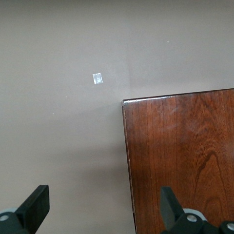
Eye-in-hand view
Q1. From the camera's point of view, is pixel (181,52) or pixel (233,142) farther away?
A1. pixel (181,52)

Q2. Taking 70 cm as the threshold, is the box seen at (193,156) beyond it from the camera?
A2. no

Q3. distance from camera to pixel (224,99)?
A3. 34.8 cm

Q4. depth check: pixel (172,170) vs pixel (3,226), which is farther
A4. pixel (172,170)

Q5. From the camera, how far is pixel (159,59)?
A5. 54.9 cm

